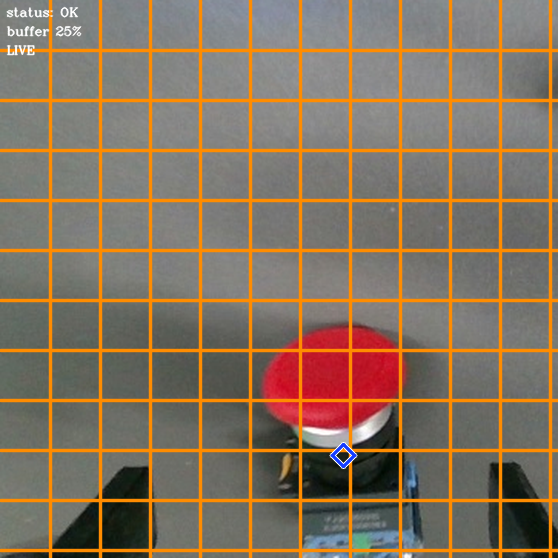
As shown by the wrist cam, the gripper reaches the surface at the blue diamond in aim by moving up.
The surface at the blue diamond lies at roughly 16 cm from the camera.
